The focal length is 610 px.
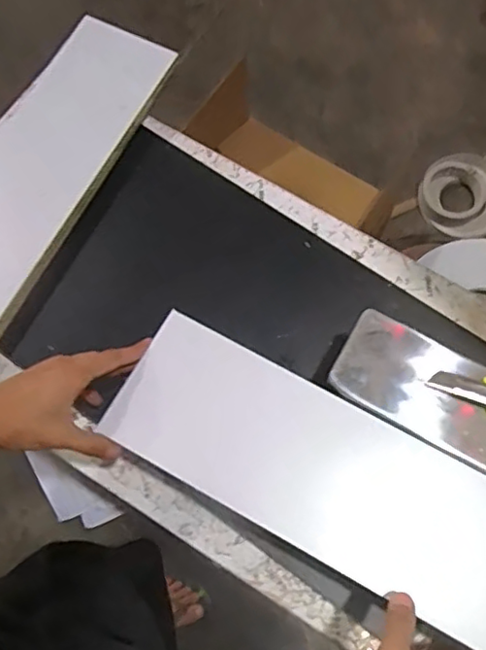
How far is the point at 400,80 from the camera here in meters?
1.864

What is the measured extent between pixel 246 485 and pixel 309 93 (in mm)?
1542

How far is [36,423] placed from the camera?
54.0 cm

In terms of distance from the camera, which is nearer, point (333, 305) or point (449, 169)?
point (333, 305)

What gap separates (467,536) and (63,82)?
733mm

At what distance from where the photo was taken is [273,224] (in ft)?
2.397

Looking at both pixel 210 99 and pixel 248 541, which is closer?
pixel 248 541

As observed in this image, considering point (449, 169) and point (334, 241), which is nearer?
point (334, 241)

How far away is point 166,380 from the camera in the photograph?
60.9cm

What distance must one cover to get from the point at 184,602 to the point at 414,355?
3.351 feet

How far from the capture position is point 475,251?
1.395 meters

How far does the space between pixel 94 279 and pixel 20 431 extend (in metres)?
0.226

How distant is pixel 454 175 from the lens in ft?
5.329

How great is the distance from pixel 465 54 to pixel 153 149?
1412mm

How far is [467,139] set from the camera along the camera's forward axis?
1721 millimetres

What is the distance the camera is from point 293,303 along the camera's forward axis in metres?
0.696

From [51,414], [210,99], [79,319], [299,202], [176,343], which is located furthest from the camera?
[210,99]

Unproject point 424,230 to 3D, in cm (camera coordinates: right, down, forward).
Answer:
(49.8, -25.8, 165.0)

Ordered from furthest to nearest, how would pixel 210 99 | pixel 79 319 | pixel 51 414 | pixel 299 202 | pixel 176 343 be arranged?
pixel 210 99 → pixel 299 202 → pixel 79 319 → pixel 176 343 → pixel 51 414

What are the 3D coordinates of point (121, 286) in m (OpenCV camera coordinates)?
(-0.135, -0.044, 0.697)

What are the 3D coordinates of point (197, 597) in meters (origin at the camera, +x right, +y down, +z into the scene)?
(-0.100, 0.607, 1.355)

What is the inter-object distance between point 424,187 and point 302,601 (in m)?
1.299

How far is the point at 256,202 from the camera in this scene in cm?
75.7
